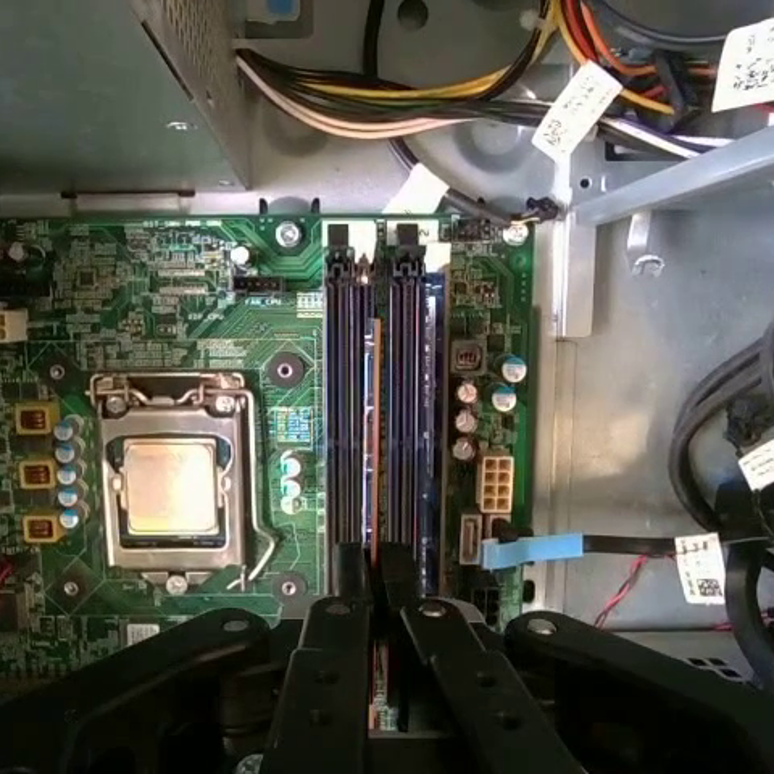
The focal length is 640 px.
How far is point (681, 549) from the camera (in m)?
0.206
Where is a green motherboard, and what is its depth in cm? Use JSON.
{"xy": [23, 382], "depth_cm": 20.9}
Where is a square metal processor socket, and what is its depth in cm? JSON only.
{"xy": [170, 487], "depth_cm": 20.9}
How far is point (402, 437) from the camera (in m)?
0.197
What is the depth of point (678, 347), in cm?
22.4
